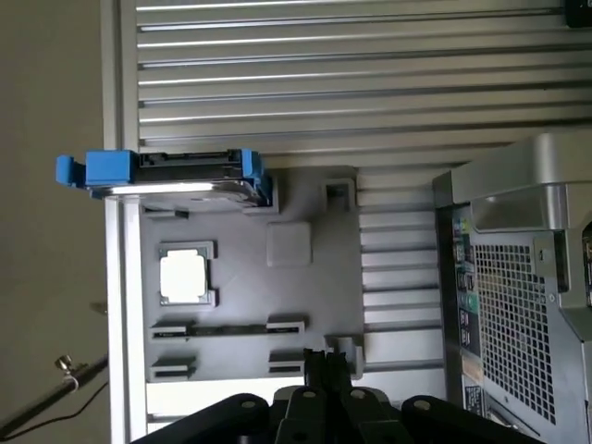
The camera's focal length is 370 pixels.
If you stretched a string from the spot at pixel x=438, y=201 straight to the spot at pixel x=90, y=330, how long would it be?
approx. 122.8 cm

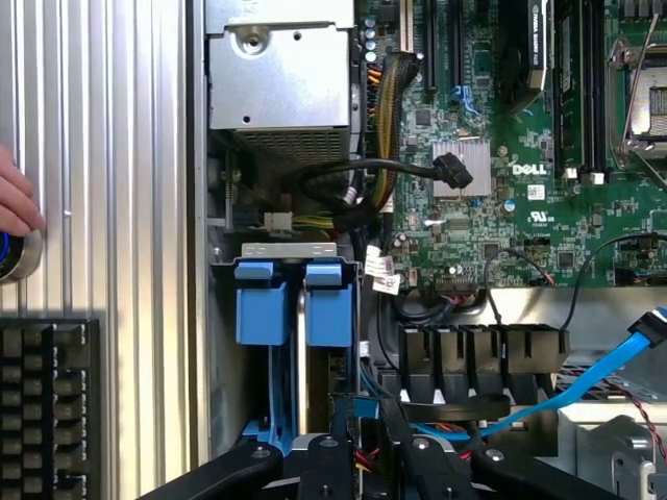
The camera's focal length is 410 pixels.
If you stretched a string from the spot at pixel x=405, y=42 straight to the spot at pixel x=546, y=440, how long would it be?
approx. 29.2 cm

